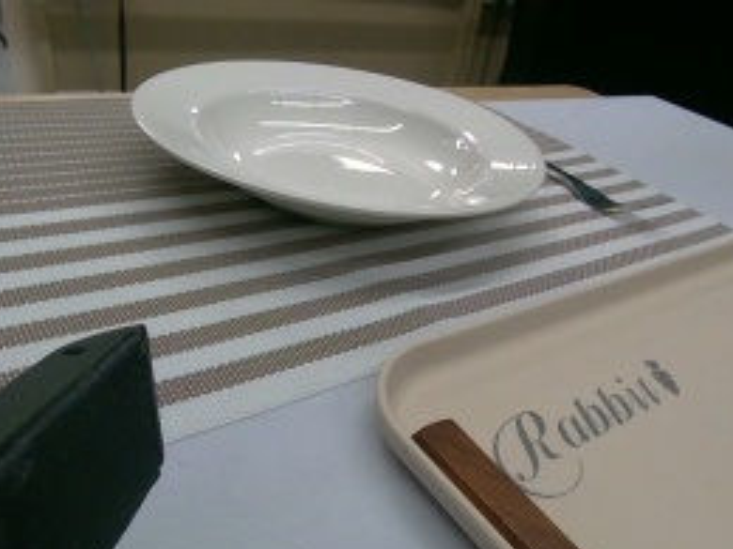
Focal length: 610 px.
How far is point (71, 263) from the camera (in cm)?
23.7
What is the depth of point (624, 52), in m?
1.400
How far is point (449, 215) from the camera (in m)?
0.254
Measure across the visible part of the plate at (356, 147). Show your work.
Real span ≈ 19.9 cm
Edge pixels: (133, 111), (542, 179)
Span in pixels = √((542 − 133)² + (179 − 111)²) = 415 px
